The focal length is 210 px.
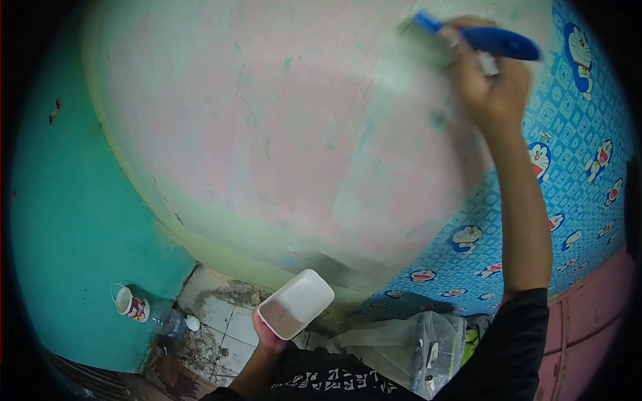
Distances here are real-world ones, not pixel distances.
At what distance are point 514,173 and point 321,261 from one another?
66.5cm

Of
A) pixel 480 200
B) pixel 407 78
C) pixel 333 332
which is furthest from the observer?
pixel 333 332

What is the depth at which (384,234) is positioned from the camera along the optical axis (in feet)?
1.637

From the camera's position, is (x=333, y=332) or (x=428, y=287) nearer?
(x=428, y=287)

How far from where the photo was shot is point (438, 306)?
835 millimetres

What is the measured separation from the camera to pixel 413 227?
0.445 meters

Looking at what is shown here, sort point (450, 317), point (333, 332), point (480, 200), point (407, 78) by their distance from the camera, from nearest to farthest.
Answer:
point (407, 78) → point (480, 200) → point (450, 317) → point (333, 332)

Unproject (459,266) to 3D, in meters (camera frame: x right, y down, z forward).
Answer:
(0.420, 0.184, 0.526)

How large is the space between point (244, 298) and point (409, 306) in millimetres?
1186

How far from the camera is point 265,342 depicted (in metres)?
0.411

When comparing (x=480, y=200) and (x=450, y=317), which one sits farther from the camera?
(x=450, y=317)

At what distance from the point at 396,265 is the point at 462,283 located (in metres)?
0.302

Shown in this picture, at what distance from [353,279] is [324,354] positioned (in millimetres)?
914

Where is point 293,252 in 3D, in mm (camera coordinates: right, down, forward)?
(-115, 159, 718)

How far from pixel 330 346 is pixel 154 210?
1.462 metres

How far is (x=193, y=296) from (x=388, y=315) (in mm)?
1504

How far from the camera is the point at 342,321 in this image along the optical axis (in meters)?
1.318

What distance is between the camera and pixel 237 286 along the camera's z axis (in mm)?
1433

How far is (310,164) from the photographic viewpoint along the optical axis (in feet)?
1.258

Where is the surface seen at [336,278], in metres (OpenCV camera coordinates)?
(0.044, 0.289, 0.818)

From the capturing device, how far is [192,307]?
1.258 m

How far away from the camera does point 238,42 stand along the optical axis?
21.5 cm

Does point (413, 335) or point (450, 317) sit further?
point (450, 317)
